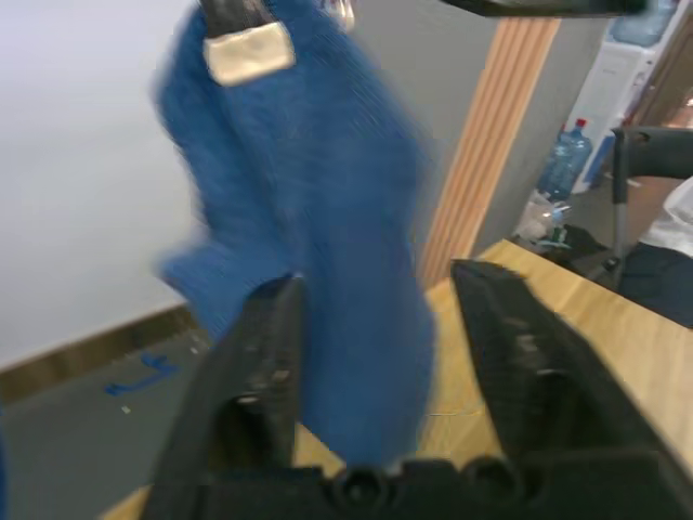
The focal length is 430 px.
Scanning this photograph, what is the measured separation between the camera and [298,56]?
0.113 metres

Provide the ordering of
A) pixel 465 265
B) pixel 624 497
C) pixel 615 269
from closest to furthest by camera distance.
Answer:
pixel 624 497 < pixel 465 265 < pixel 615 269

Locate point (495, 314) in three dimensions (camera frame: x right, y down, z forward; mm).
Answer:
(28, 11, 81)

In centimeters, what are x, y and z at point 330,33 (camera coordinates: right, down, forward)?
(-0.4, -5.9, 11.2)

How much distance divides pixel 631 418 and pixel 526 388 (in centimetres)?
1.6

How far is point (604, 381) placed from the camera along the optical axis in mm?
68

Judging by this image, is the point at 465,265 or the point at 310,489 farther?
the point at 465,265

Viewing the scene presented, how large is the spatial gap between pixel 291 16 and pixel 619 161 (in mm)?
1086

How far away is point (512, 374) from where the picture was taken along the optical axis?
7.3 cm

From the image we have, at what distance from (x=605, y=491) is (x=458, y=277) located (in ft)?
0.188

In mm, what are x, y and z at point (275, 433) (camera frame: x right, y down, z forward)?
(-12, 29, 71)

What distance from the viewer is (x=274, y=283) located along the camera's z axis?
9.6cm

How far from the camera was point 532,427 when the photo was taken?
0.235 ft

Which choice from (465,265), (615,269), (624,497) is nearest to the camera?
(624,497)

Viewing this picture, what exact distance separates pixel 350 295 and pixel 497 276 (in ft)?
0.134

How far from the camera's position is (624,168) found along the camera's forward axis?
3.187 ft

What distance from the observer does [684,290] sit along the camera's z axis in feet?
2.973

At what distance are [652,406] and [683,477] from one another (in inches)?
12.46

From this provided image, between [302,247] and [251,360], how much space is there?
0.163ft

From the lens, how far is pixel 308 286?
0.387 ft

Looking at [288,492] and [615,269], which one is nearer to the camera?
[288,492]

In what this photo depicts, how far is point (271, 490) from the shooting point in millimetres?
56

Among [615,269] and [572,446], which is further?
[615,269]
